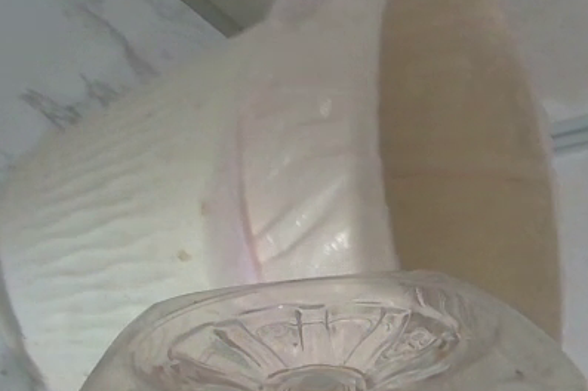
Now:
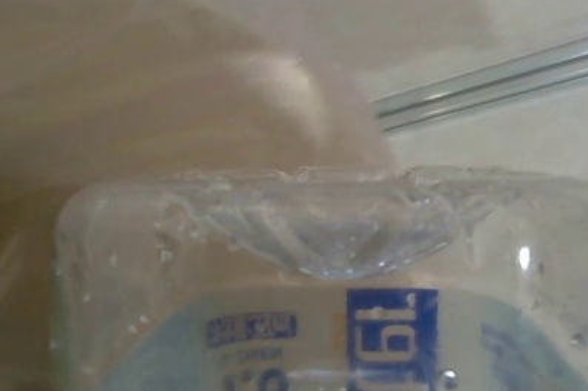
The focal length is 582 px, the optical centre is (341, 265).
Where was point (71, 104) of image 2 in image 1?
[395, 29]
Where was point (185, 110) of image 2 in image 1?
[439, 44]
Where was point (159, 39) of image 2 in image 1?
out of view
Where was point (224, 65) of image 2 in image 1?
[471, 16]
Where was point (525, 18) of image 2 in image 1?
out of view
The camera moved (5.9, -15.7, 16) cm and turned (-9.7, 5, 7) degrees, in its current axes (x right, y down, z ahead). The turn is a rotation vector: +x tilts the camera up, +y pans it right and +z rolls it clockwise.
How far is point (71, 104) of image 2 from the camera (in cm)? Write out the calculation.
Match in image 1: (395, 29)
Lens distortion: small
Without the rotation = (395, 29) rotated by (9.7, -5, -7) degrees = (309, -97)
Parallax in x = 309 - 71 = 238 px
Pixels from centre = 309 - 341 = -32 px
Depth = (focal length · move right - pixels from centre · move ahead) / parallax = (582 · 5.9 - (-32) · 16) / 238 = (3433.8 - (-512)) / 238 = 3945.8 / 238 = 16.6 cm
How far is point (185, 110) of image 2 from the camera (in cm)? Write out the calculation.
Match in image 1: (439, 44)
Lens distortion: small
Without the rotation = (439, 44) rotated by (9.7, -5, -7) degrees = (358, -83)
Parallax in y = -83 - 110 = -193 px
Pixels from centre = -83 - 265 = -348 px
Depth = (focal length · move down - pixels from centre · move ahead) / parallax = (582 · (-15.7) - (-348) · 16) / (-193) = (-9137.4 - (-5568)) / (-193) = -3569.4 / (-193) = 18.5 cm
